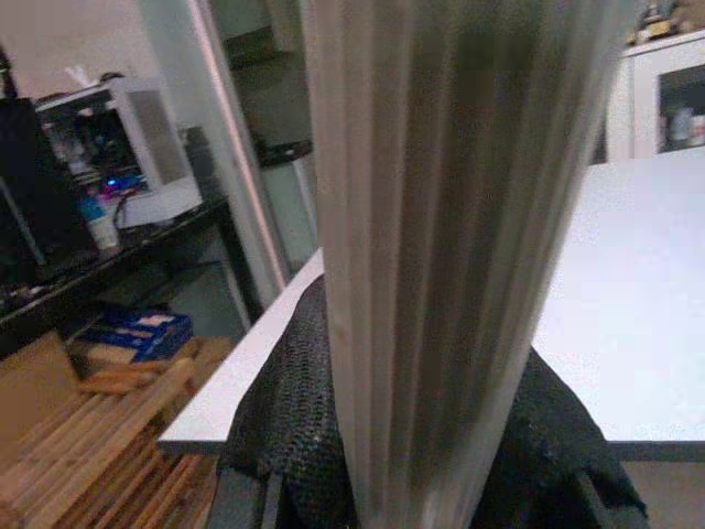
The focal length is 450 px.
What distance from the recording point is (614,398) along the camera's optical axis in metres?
0.319

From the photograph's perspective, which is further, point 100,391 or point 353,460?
point 100,391

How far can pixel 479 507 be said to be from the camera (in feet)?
0.204

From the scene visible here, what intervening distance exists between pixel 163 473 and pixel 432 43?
122.8cm

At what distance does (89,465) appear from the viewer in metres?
0.808

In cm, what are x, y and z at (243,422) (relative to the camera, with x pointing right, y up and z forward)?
(-1.5, -2.2, 6.1)

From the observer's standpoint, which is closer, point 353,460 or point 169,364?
point 353,460

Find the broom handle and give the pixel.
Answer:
(442,243)

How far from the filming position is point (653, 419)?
0.961 feet

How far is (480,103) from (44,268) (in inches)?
50.16

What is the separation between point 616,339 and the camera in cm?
37.7

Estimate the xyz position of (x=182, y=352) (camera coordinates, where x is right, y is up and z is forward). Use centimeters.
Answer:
(-51.0, -26.5, 132.5)

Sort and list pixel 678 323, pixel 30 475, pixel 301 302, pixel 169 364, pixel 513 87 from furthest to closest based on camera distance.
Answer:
pixel 169 364 → pixel 30 475 → pixel 678 323 → pixel 301 302 → pixel 513 87

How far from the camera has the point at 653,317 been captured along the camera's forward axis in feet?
1.290

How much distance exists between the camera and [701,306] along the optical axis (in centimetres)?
39.1

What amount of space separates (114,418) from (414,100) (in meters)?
1.066

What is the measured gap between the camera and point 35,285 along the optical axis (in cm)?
105.1

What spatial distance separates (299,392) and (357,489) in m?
0.016
